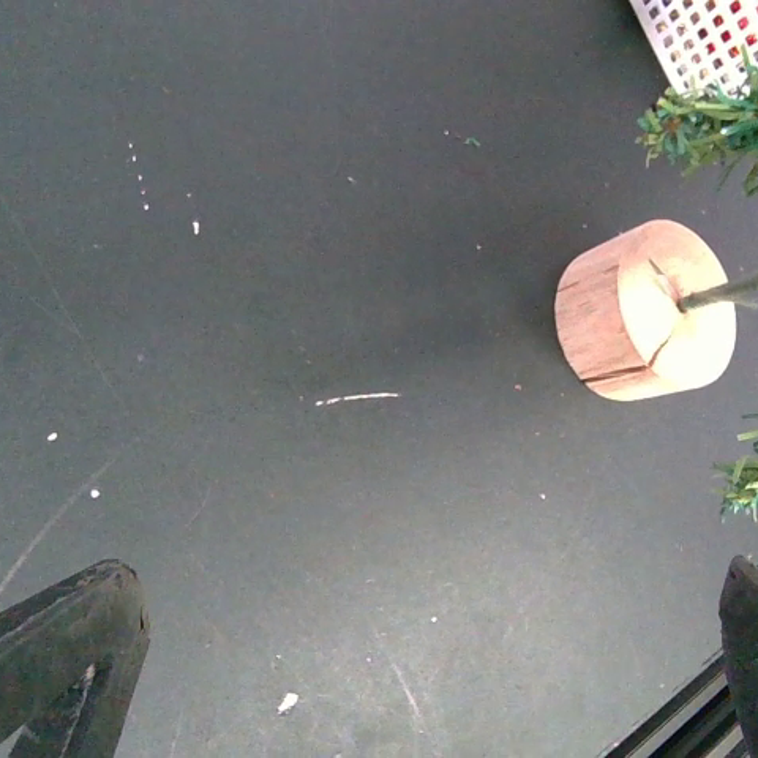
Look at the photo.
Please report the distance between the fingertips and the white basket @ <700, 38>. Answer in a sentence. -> The gap from the gripper tips to the white basket @ <700, 38> is around 433mm.
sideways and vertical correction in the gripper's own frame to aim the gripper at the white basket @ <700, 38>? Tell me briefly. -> Move the gripper 167mm right and 102mm up.
